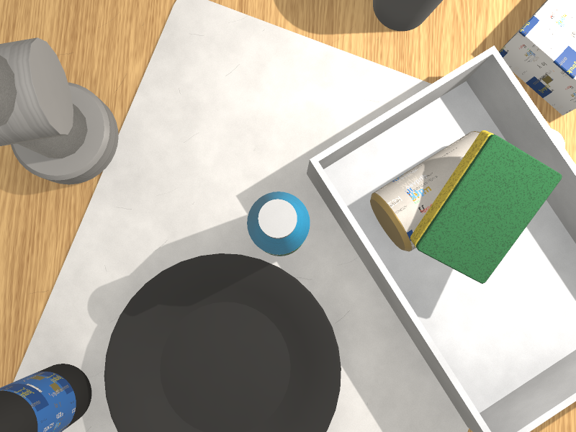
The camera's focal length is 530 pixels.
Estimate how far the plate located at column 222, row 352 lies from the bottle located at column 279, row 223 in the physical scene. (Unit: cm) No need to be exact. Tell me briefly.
roughly 19 cm
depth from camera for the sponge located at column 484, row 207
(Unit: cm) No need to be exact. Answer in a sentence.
The depth is 45 cm.
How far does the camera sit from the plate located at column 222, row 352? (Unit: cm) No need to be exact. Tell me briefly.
Roughly 53 cm from the viewpoint.
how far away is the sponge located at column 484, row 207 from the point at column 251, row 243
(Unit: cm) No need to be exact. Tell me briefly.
Around 23 cm.
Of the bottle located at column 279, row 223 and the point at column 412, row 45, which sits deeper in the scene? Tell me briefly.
Farther: the point at column 412, row 45
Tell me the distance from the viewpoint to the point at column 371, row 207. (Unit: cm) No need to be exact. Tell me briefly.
Close to 54 cm.
